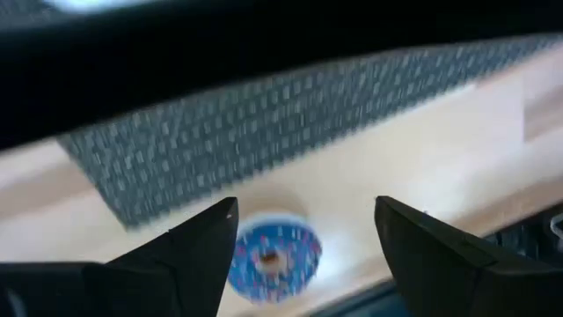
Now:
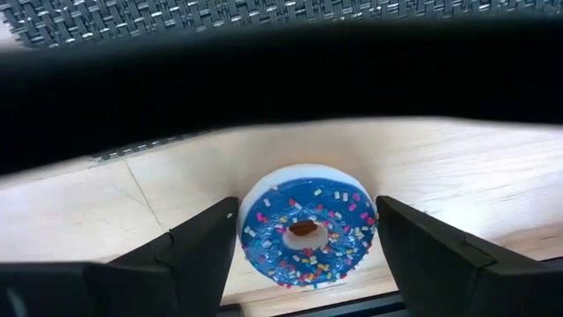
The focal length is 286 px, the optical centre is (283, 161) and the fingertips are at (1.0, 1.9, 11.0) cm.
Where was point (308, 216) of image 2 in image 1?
[274, 247]
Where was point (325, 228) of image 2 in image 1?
[285, 256]
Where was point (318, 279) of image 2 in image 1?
[280, 296]
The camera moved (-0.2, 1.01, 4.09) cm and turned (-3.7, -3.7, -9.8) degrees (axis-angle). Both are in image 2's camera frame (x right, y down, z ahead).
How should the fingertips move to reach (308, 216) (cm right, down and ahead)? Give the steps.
Match in image 1: (274, 247)
Lens distortion: too large to triangulate
Depth by eye ≈ 9.4 cm
Right of the camera = (x − centre x) × depth ÷ focal length = (308 − 283) × 9.4 ÷ 286 = 0.8 cm
Down from the camera = (y − centre y) × depth ÷ focal length = (216 − 161) × 9.4 ÷ 286 = 1.8 cm
From the fingertips = (right, down, depth) − fingertips = (0.8, 1.8, 9.4) − (1.0, 1.9, 11.0) = (-0.2, -0.1, -1.6) cm
Would closing now pinch that exact spot? yes
